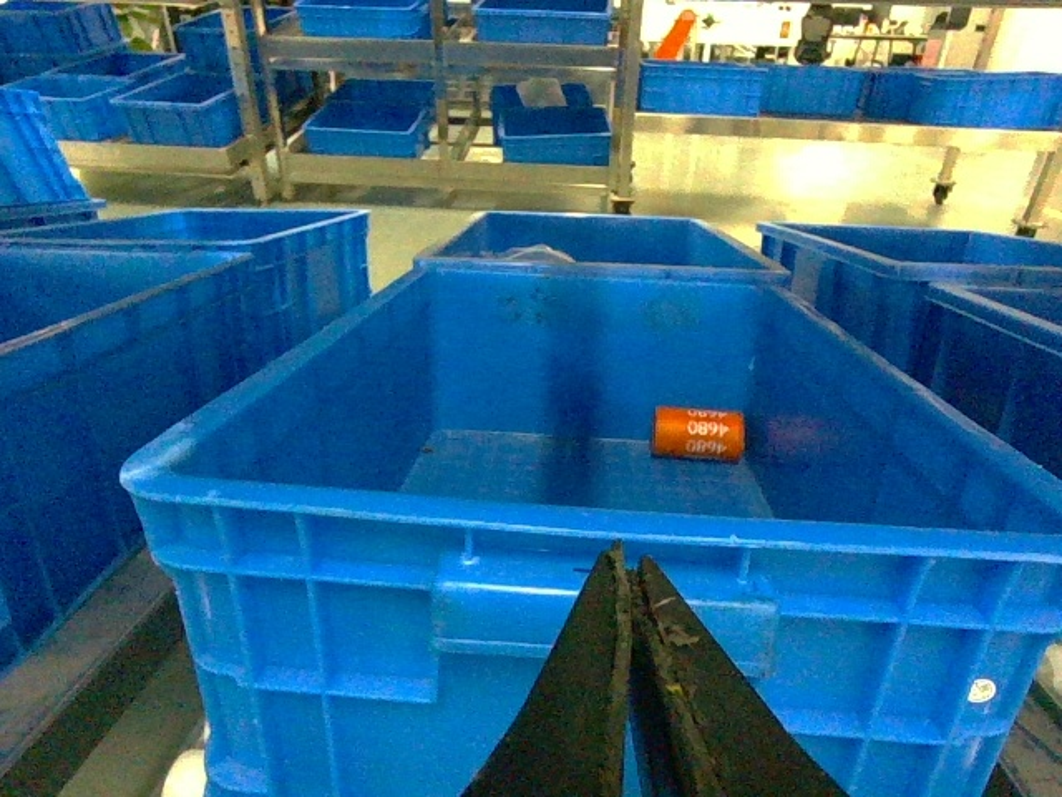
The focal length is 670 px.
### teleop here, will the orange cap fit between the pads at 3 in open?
Yes

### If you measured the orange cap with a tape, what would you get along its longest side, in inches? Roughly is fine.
Around 3 in, longest side.

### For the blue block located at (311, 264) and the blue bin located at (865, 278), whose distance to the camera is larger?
It would be the blue block.

